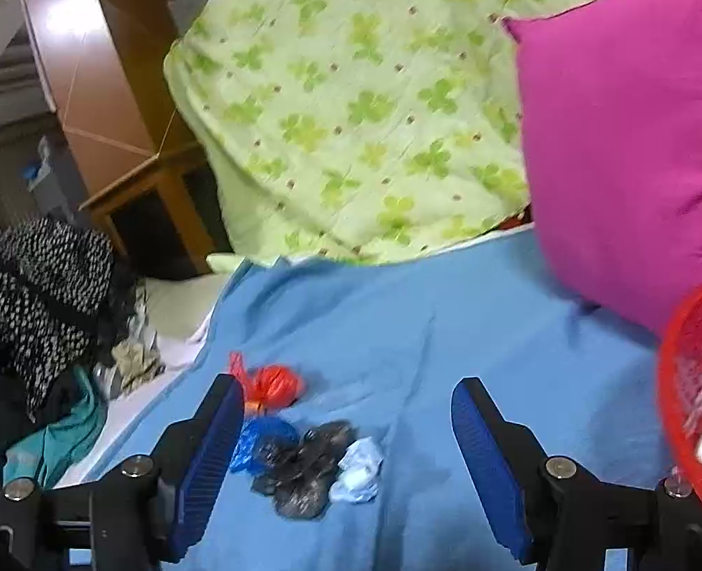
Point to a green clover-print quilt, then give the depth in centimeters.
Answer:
(371, 21), 96.3 centimeters

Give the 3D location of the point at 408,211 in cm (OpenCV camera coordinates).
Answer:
(13.6, -17.3, 99.0)

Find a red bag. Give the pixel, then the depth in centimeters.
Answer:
(275,381), 57.5 centimeters

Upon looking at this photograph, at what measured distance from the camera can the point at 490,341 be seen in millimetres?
511

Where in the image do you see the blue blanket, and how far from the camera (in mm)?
(440, 335), 576 mm

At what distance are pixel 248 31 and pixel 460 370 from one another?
1.114 meters

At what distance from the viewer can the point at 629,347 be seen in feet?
1.296

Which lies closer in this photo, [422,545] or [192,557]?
[422,545]

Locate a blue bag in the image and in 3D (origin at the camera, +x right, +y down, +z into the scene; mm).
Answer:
(259, 439), at (-95, 163, 425)

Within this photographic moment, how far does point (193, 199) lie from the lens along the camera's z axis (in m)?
1.216

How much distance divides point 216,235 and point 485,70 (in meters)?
0.916

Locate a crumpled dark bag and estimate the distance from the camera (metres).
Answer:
[308,467], 0.386 metres

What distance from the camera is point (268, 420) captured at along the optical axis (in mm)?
467

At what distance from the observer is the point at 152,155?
1.115m

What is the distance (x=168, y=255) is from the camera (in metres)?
1.264

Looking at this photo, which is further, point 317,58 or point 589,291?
point 317,58

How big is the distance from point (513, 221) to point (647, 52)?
67.7 cm

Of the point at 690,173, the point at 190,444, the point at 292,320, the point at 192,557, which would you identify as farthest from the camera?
the point at 292,320

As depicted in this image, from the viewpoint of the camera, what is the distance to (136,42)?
106.5 cm

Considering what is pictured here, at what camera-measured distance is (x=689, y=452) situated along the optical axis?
0.151 meters

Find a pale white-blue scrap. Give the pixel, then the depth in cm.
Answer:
(360,467), 37.8 cm

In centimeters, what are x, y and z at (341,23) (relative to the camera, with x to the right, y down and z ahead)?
(-2.3, -69.6, 98.8)

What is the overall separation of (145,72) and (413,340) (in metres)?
1.144
